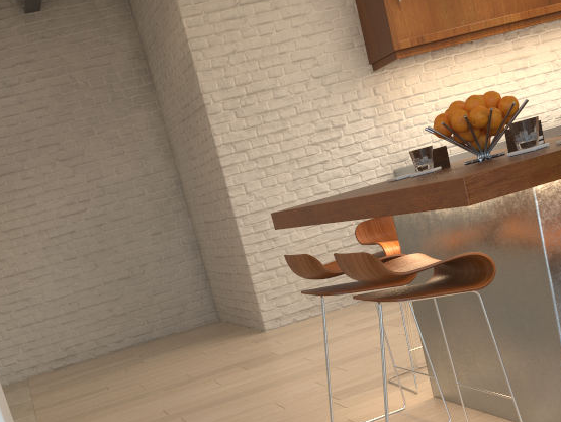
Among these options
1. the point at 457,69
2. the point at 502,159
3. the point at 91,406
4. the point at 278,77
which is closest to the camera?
the point at 502,159

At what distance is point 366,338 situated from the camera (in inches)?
214

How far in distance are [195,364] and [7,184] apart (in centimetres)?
270

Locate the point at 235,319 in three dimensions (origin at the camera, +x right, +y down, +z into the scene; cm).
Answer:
(-39, 92, 759)

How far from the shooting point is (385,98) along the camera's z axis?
7126mm

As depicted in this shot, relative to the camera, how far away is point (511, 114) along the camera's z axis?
318 cm

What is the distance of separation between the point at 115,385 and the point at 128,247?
2.09 metres

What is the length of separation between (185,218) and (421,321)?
4.76 metres

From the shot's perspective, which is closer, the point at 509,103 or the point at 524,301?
the point at 524,301

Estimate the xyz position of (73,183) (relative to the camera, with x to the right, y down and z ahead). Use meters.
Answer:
(-1.80, -0.22, 7.91)

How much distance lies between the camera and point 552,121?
7553mm

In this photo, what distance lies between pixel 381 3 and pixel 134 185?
2705 millimetres

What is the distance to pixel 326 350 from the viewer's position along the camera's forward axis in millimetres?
3330

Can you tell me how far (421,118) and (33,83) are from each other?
3258 mm

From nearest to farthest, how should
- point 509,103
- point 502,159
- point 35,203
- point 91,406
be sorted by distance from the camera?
point 502,159 < point 509,103 < point 91,406 < point 35,203

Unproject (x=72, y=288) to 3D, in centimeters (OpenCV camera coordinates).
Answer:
(-184, 68, 784)

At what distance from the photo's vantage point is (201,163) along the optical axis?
7249 millimetres

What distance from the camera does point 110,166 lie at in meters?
8.01

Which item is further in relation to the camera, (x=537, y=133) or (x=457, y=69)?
(x=457, y=69)

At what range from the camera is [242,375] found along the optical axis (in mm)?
5268

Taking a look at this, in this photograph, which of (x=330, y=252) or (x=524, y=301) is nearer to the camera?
(x=524, y=301)

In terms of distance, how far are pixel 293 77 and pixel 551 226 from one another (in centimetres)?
435

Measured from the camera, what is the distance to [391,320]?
5837 millimetres
